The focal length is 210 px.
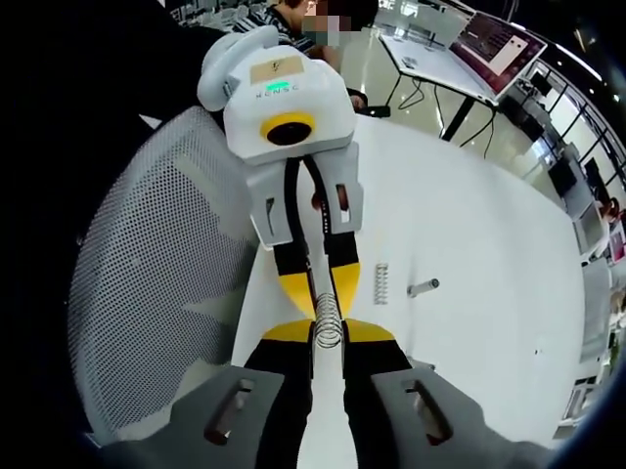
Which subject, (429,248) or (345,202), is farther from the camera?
(429,248)

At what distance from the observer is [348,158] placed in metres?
0.14

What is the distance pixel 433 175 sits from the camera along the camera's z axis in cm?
34.1

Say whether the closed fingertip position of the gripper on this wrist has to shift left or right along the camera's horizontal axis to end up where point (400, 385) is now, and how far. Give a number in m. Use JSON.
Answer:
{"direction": "right", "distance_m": 0.021}

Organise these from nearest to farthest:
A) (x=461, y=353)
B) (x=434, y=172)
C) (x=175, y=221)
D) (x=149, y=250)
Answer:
(x=149, y=250) < (x=175, y=221) < (x=461, y=353) < (x=434, y=172)

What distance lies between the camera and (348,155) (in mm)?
134

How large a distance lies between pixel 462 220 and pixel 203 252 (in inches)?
15.43

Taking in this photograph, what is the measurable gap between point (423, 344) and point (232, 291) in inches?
10.23

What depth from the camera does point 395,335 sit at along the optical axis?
22.2 centimetres

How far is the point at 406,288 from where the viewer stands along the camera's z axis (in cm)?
24.9

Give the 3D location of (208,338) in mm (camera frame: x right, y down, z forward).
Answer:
(-137, 131, 203)

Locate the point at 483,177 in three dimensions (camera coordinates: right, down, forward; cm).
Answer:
(37.8, -12.7, 36.0)

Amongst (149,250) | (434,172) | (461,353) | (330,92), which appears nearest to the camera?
(330,92)

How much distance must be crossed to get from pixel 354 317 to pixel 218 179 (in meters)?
0.23

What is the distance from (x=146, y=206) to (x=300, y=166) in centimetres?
24.4

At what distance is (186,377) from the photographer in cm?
15.5

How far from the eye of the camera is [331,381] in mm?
195

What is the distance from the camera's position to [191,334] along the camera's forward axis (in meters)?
0.18

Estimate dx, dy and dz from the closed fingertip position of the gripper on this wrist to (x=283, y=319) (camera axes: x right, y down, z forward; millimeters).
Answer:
(-48, 42, 100)

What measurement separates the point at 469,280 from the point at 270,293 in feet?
0.97

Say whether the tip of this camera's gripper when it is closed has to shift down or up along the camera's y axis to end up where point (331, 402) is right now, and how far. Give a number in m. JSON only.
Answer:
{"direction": "down", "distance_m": 0.139}

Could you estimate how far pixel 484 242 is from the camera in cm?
28.8

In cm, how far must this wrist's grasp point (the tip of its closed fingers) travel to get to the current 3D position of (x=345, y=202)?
8.5

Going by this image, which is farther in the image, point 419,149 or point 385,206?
point 419,149

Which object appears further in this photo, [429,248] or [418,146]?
[418,146]

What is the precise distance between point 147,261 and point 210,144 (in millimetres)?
135

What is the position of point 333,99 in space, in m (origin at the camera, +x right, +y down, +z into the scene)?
(0.005, -0.058, 0.077)
